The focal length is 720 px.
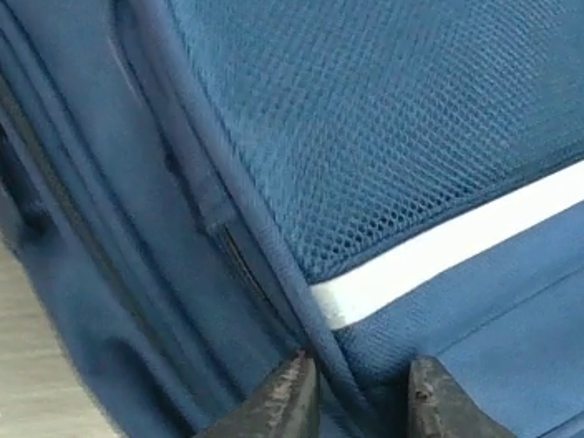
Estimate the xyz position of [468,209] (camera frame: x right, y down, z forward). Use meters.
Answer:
(0.039, -0.002, 0.155)

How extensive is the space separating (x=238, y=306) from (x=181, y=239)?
0.018 meters

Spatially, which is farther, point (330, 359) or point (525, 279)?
point (525, 279)

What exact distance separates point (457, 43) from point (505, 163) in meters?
0.031

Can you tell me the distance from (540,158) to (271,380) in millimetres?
92

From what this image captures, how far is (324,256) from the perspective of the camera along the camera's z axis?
14.0cm

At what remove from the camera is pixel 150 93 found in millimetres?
148

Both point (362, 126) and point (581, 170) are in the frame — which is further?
point (581, 170)

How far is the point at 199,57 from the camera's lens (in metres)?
0.143

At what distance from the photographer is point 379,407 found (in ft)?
0.452

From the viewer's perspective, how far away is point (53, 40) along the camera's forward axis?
0.158 metres

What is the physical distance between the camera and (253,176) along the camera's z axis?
0.140 meters

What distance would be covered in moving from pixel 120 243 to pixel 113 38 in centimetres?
4.2

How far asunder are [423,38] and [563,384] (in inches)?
3.51

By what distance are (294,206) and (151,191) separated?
0.105 feet

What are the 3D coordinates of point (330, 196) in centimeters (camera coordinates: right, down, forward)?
(0.8, -0.4, 14.5)

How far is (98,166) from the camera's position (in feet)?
0.513

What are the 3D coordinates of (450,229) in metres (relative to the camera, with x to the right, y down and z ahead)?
(0.034, 0.002, 0.151)

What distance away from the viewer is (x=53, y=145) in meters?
0.159

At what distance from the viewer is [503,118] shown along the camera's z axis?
171 mm

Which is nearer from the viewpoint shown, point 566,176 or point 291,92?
point 291,92
